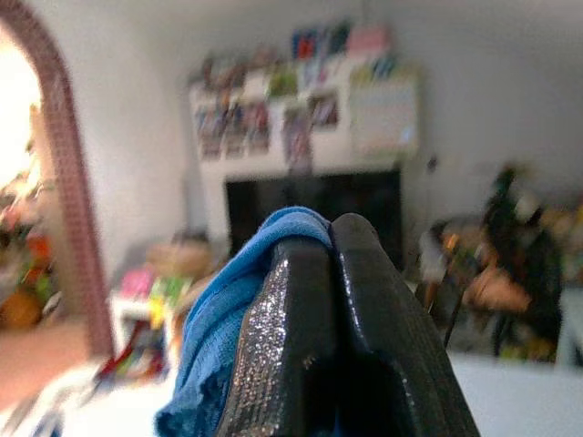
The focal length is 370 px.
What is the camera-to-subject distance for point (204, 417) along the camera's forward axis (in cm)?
7.6

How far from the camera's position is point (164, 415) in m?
0.08

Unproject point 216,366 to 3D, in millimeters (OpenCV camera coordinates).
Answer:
(-15, 31, 77)

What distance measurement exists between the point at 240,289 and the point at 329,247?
0.081ft

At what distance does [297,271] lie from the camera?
68mm

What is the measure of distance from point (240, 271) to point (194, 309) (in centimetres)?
2.1

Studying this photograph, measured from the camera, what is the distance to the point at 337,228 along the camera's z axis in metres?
0.09

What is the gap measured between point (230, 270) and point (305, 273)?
3.2cm

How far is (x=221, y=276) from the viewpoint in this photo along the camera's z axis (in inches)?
3.78

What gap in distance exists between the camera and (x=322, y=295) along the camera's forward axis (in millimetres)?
64

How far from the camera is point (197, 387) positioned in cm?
7.9

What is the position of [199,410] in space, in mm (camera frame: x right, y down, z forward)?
(-19, 40, 77)

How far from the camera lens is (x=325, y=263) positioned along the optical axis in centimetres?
7.4

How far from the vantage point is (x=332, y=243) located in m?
0.09

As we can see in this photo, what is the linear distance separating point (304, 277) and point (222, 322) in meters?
0.03

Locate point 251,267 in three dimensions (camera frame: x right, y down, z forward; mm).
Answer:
(-9, 13, 92)
